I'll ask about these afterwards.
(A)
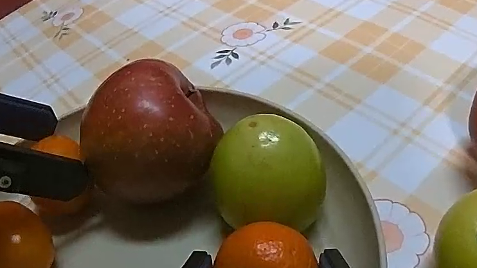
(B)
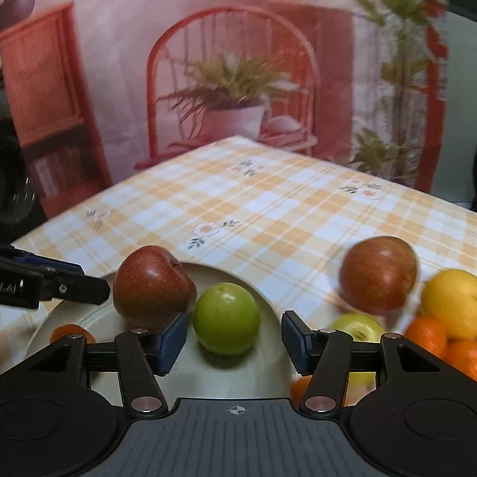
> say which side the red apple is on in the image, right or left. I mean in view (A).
Left
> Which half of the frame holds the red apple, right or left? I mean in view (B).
Left
